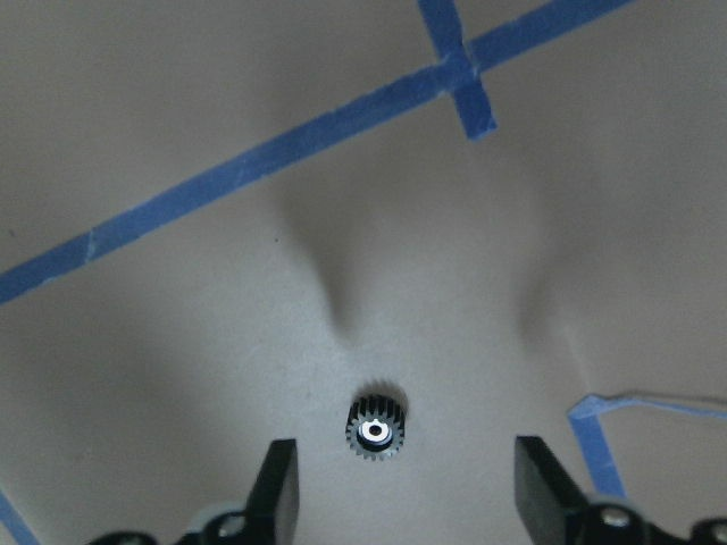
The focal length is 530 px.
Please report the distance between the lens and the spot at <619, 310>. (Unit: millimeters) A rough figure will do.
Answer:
approx. 182 millimetres
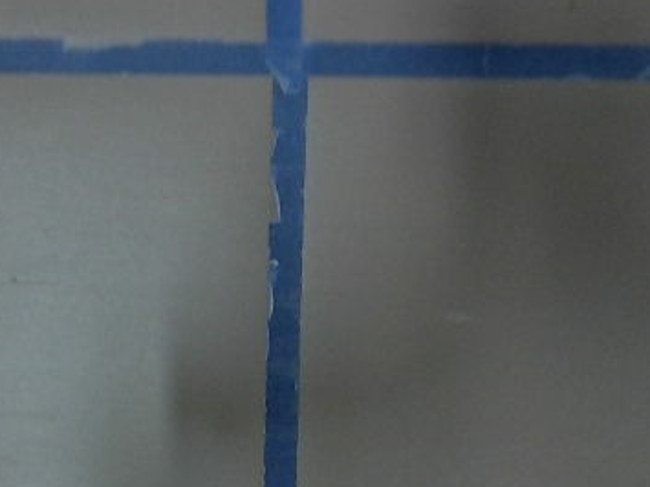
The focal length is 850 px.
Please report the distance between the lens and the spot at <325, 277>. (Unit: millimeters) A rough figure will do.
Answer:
approx. 249 millimetres
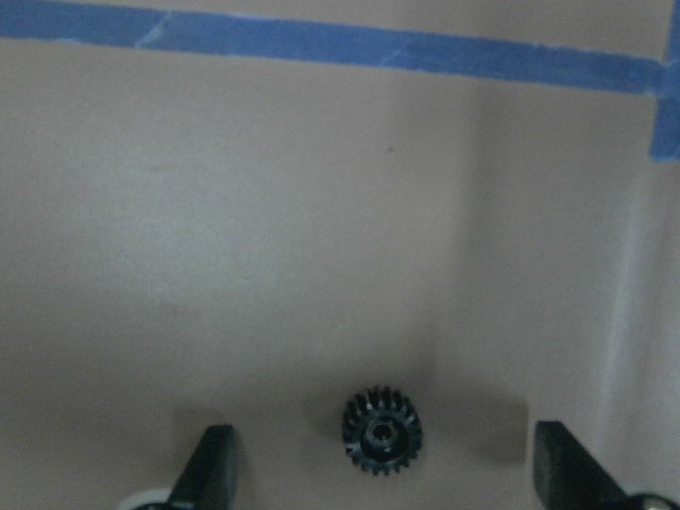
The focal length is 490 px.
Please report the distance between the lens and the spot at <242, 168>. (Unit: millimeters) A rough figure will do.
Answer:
approx. 132 millimetres
